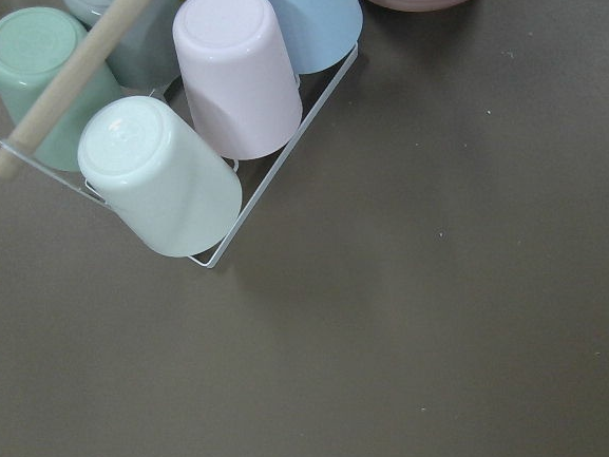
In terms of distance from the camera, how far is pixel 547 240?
0.381m

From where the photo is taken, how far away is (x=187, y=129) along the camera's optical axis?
0.269 meters

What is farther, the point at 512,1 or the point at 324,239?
the point at 512,1

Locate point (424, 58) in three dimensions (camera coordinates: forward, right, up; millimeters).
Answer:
(421, 103, 145)

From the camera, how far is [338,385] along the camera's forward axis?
0.373m

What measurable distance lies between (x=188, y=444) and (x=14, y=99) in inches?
10.57

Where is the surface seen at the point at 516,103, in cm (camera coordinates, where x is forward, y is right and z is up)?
(40.5, 17.5, 10.3)

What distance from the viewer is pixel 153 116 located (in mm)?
257

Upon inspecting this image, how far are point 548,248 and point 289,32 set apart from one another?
0.252 metres

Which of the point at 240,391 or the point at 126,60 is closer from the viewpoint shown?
the point at 126,60

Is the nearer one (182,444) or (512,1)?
(182,444)

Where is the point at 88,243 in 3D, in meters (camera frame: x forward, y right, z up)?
(0.415, -0.182, -0.013)

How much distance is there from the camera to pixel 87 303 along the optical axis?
1.327 ft

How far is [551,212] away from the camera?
0.385m

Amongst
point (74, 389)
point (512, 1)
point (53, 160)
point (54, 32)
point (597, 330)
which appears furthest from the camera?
point (512, 1)

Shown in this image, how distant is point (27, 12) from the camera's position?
281 millimetres

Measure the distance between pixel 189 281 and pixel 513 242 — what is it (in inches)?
10.22

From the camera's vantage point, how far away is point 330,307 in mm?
386

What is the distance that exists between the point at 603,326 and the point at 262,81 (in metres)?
0.304

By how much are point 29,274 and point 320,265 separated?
0.246 metres

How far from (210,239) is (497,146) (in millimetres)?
246

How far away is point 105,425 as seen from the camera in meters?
0.383

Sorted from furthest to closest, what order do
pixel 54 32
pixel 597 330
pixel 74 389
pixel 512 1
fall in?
pixel 512 1 → pixel 74 389 → pixel 597 330 → pixel 54 32
